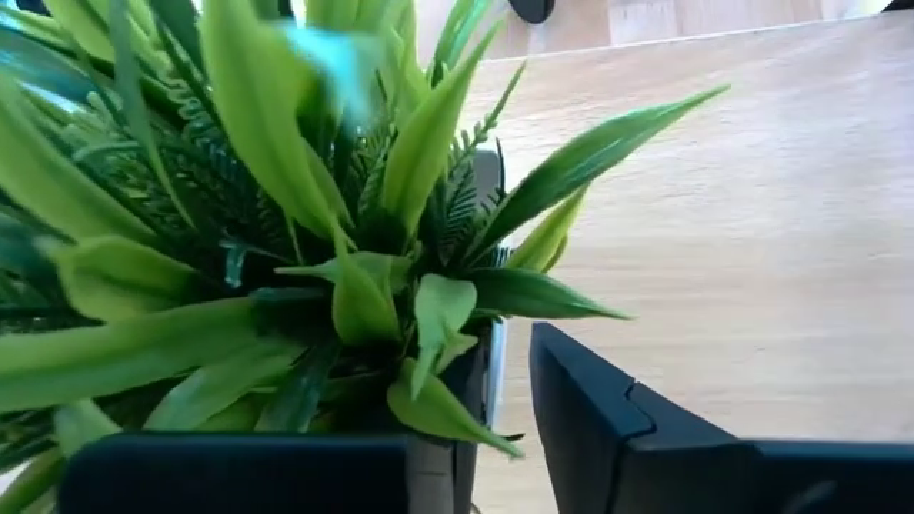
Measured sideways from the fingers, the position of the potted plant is forty-nine millimetres left.
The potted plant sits eighty-eight millimetres from the camera.
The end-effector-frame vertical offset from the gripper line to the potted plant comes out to twenty-two millimetres up.
